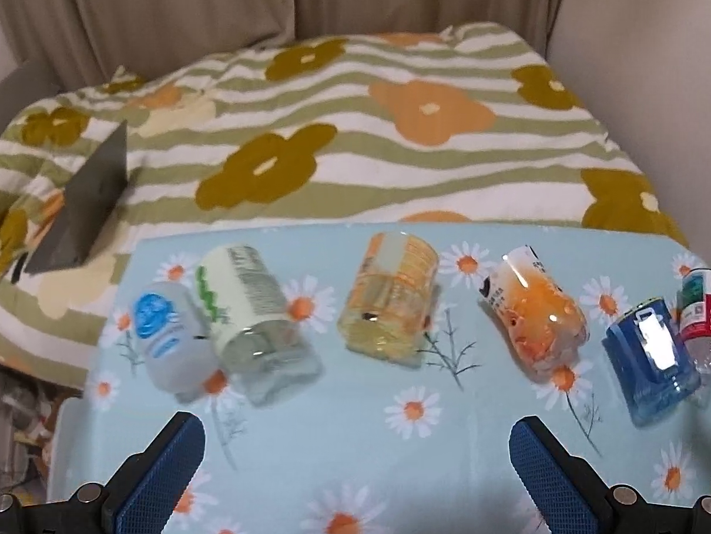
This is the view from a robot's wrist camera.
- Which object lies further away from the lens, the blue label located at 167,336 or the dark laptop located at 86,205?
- My answer is the dark laptop.
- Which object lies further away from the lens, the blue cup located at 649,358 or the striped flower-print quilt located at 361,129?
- My answer is the striped flower-print quilt.
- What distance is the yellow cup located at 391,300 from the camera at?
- 23.8 cm from the camera.
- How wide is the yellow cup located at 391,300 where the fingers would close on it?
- Probably around 6.2 cm.
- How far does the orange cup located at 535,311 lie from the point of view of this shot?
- 23.2 cm or so.
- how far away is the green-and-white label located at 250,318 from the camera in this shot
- Around 23.5 cm.
